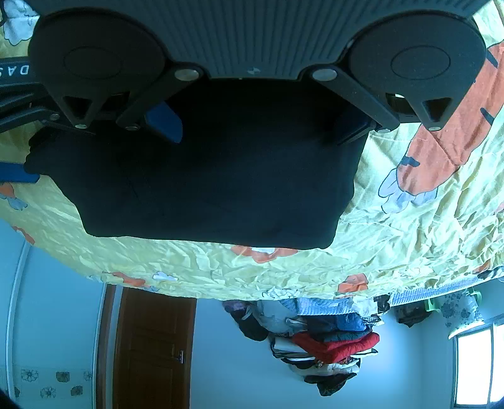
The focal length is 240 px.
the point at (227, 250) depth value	0.33 meters
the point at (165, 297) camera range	2.14 meters
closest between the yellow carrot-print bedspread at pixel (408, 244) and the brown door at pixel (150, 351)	the yellow carrot-print bedspread
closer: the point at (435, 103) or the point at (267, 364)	the point at (435, 103)
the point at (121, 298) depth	2.04 meters
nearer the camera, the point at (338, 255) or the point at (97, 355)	the point at (338, 255)
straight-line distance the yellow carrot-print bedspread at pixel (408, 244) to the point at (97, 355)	1.63 meters
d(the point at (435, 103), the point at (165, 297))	2.53 meters
